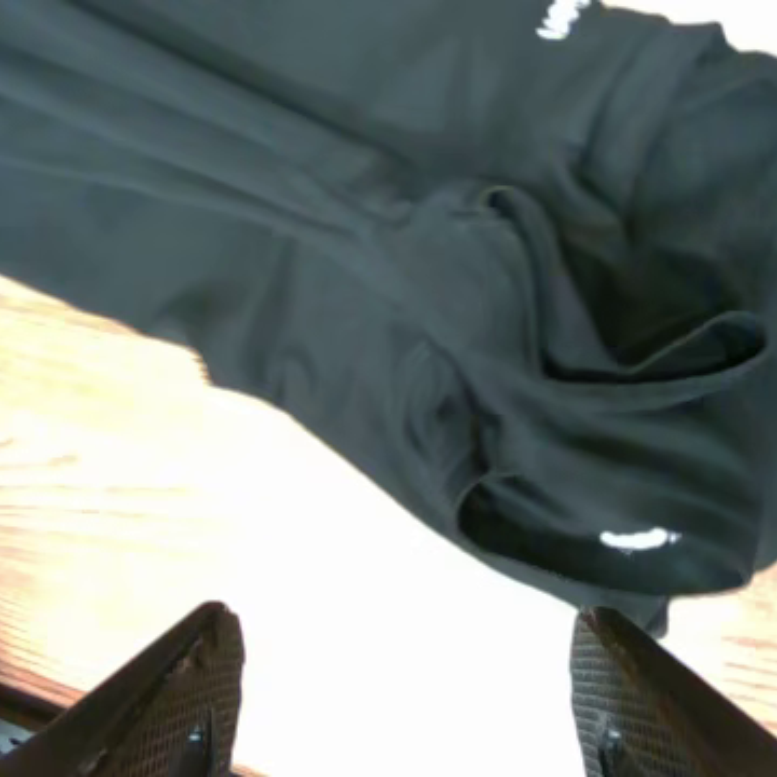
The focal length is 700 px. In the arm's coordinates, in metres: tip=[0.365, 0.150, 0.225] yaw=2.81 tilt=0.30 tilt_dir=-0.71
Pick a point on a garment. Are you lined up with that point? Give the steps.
Garment: at (562, 249)
Where the gripper would land: (546, 319)
Error right in the image ≈ 0.004 m
Error up in the image ≈ 0.028 m
Image right, in the arm's axes = (cos(yaw), sin(yaw)) = (cos(2.81), sin(2.81)) = (-0.946, 0.326)
Image up, in the arm's axes = (-sin(yaw), cos(yaw)) = (-0.326, -0.946)
Move = error right * image right + error up * image up = 0.004 * (-0.946, 0.326) + 0.028 * (-0.326, -0.946) = (-0.013, -0.025) m
Target = tip + move = (0.365, 0.150) + (-0.013, -0.025) = (0.352, 0.125) m
Length of the move = sqrt((-0.013)^2 + (-0.025)^2) = 0.028 m
Lined up (within 0.02 m)? 0.028 >= 0.02, so no
